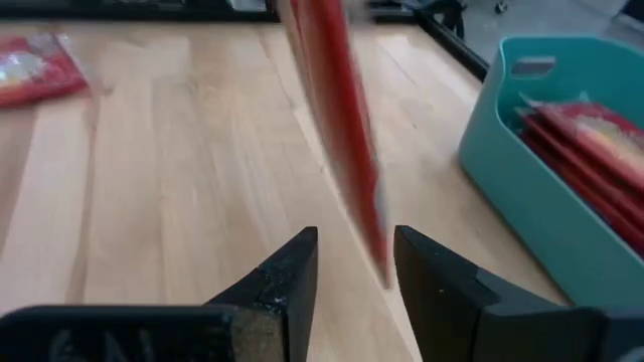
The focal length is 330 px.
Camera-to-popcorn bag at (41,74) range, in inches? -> around 12.0in
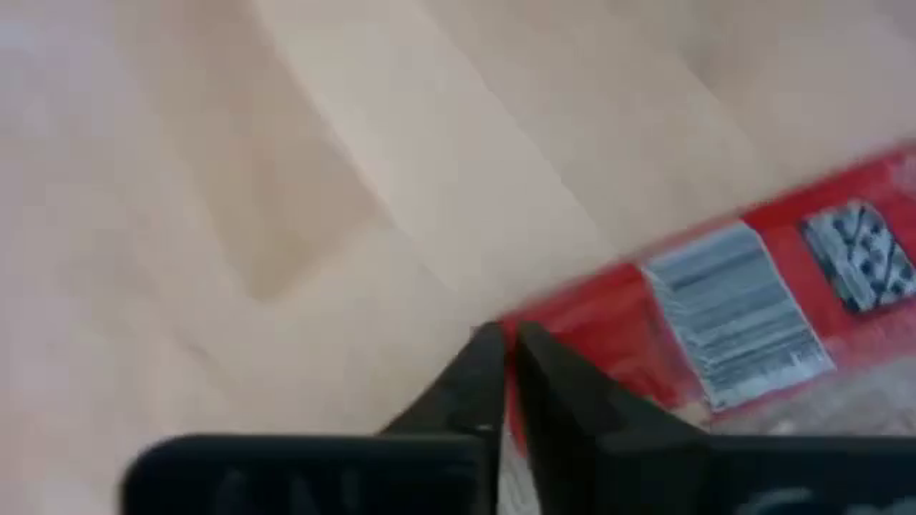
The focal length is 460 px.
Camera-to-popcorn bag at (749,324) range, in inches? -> around 4.2in
